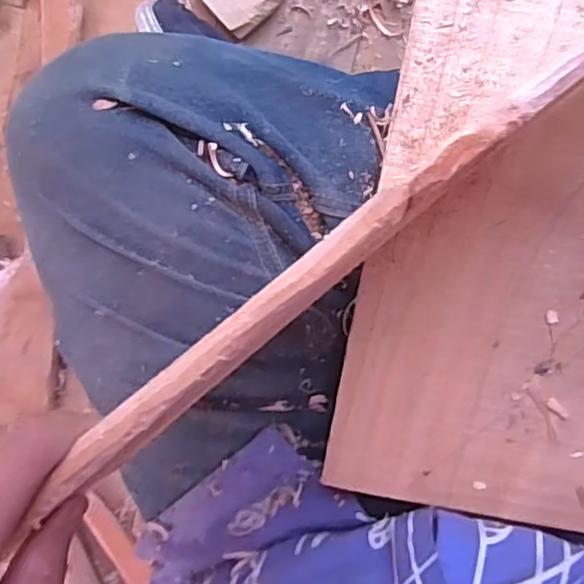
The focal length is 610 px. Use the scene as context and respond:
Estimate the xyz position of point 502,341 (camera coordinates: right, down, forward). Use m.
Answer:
(0.113, 0.026, 0.321)

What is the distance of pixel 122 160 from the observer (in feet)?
1.024

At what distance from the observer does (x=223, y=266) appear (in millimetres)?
330

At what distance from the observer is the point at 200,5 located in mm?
495

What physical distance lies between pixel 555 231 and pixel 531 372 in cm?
7.6

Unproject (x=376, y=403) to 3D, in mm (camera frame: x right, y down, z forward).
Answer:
(49, 56, 342)

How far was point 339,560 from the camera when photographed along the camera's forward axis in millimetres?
355

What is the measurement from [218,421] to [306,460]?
0.054 m

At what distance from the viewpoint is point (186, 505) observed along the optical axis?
423 mm

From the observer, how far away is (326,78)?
366mm

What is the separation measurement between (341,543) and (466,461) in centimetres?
8.1

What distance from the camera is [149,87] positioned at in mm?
310

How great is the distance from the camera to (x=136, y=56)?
0.318m

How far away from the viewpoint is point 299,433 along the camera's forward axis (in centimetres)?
38.2

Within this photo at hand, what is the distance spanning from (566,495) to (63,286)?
280mm

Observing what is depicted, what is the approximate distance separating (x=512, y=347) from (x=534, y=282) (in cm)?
3.6

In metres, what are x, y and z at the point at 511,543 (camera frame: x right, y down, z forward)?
(0.112, 0.121, 0.315)
